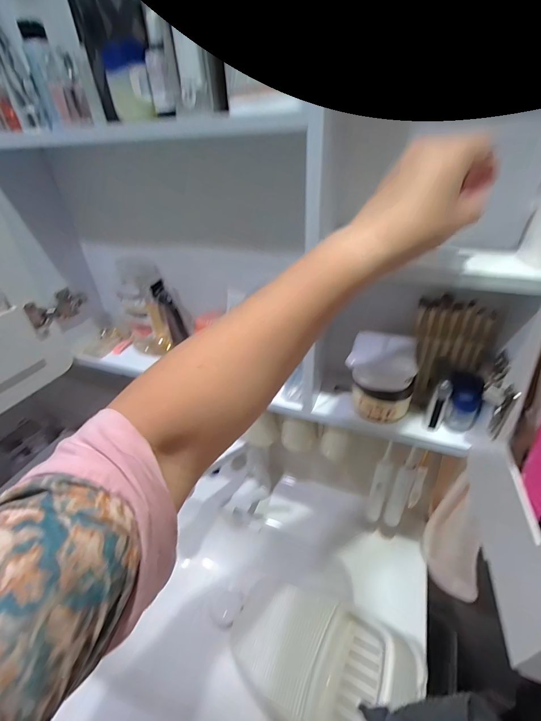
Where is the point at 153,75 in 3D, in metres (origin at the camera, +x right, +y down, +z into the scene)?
(-0.113, -0.277, 0.307)

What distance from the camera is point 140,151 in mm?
494

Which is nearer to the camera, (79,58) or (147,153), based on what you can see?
(79,58)

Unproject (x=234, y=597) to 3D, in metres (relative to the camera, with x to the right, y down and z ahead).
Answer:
(-0.077, 0.509, 0.677)

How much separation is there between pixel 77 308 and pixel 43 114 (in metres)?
0.29

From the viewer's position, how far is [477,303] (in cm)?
36.4

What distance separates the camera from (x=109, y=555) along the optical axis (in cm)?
16.4

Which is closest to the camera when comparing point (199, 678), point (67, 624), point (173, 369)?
point (67, 624)

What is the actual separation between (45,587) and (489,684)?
56.25 inches

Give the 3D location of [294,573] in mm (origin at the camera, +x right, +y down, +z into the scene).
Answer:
(47, 426, 630)

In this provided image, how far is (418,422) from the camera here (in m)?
0.43

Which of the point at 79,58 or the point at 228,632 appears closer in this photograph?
the point at 79,58

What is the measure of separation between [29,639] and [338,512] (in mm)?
617

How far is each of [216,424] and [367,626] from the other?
0.48 metres

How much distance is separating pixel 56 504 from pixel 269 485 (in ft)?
2.04

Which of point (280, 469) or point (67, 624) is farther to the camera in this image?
point (280, 469)

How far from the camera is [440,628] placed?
78.1cm

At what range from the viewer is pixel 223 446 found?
240 mm

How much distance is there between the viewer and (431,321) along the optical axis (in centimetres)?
39.6

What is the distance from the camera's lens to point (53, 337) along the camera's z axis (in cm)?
54.4

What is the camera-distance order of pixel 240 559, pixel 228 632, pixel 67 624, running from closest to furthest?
pixel 67 624, pixel 228 632, pixel 240 559

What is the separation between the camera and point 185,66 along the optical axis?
0.932 feet

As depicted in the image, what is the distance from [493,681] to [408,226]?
142.4cm
